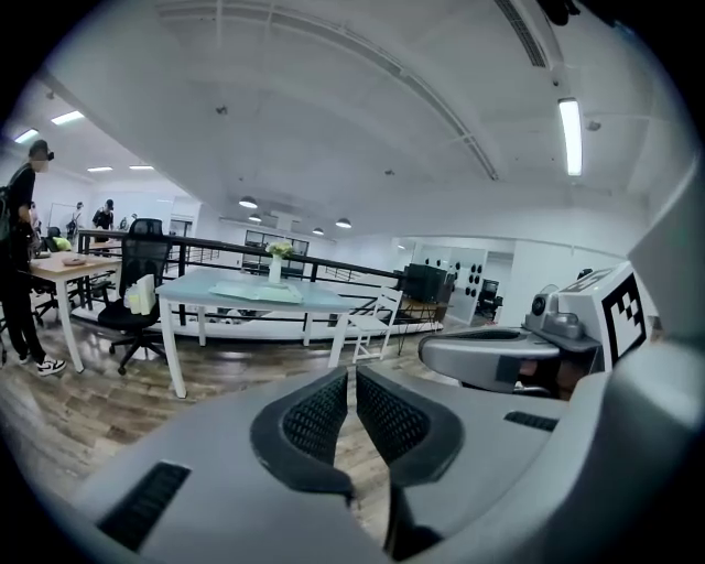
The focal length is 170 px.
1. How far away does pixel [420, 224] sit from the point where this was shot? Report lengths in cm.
407.0 cm
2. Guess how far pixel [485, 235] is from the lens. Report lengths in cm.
284.7 cm
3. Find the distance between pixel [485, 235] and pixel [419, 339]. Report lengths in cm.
256.3 cm
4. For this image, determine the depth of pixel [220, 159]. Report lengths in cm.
292.0 cm
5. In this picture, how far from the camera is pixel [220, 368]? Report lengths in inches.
43.2 in
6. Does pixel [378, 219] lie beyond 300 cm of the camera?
yes
